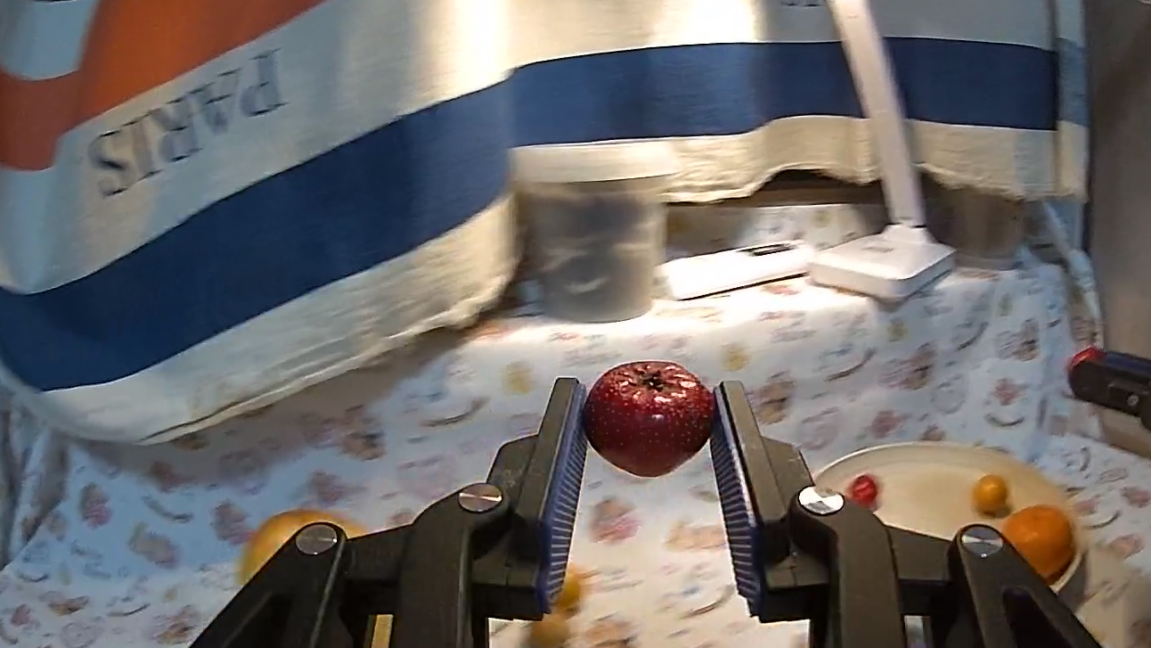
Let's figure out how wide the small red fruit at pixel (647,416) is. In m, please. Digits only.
0.026
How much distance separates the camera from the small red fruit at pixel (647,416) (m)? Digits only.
0.106
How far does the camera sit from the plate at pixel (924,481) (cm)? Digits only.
34.0
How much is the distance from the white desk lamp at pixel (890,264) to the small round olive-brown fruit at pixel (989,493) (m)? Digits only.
0.180
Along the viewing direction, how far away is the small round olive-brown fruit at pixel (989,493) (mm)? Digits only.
289
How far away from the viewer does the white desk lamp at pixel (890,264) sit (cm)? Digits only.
36.4
